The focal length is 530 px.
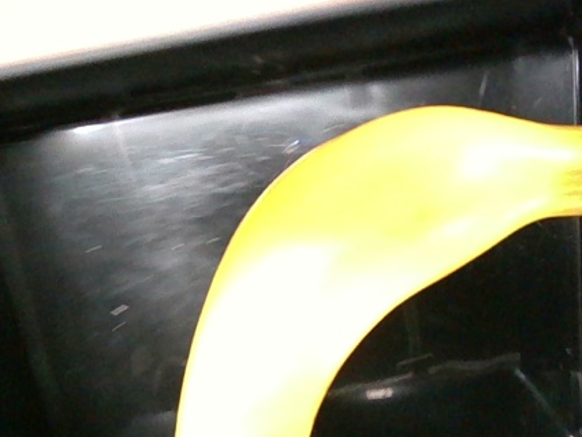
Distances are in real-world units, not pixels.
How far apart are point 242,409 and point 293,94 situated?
0.593 feet

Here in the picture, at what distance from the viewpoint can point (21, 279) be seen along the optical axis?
0.277 metres

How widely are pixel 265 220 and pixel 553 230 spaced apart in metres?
0.209

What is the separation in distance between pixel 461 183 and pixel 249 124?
0.171 metres

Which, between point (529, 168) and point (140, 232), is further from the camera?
point (140, 232)

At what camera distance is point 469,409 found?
0.284 meters

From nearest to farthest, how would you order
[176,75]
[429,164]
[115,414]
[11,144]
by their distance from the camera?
[429,164] → [176,75] → [11,144] → [115,414]

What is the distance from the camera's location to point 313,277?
0.103m

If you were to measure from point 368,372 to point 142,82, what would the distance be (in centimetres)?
18.4

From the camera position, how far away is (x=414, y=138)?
10.4cm

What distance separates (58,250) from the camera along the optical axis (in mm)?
275

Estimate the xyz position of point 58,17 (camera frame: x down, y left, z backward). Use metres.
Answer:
(-0.095, 0.111, -0.255)

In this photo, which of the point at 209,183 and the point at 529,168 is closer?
the point at 529,168

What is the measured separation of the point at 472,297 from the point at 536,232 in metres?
0.045

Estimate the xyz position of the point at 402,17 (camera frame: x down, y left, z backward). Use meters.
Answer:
(-0.072, -0.040, -0.196)

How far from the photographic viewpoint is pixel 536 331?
0.904 ft

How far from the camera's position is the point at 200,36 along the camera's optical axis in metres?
0.174

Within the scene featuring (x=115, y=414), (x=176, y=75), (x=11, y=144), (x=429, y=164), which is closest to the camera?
(x=429, y=164)

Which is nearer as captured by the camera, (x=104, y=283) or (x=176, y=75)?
(x=176, y=75)

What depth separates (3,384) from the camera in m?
0.260

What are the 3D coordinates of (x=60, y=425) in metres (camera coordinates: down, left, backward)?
(0.119, 0.133, -0.292)

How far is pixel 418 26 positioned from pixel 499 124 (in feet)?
0.395

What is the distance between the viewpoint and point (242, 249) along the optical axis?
10.7cm
